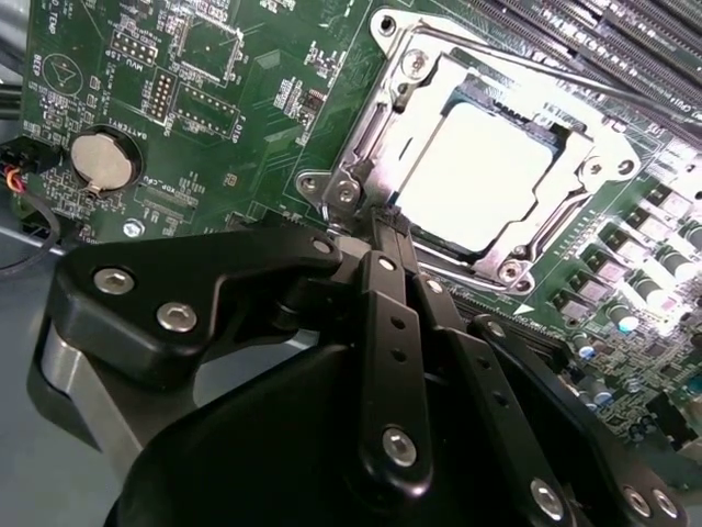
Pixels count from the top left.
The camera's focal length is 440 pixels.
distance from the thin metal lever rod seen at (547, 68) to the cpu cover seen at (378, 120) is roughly 5.3 centimetres
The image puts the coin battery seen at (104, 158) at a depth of 14.4 centimetres.
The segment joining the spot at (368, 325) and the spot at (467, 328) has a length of 4.2 centimetres.
